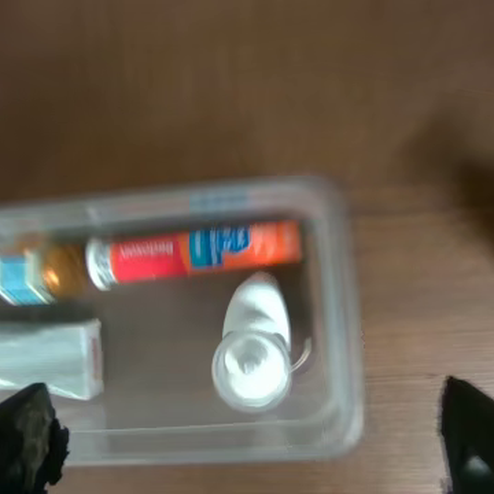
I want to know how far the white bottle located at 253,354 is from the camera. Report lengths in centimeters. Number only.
19.3
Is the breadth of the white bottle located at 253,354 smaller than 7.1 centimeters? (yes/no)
yes
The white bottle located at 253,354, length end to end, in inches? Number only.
2.4
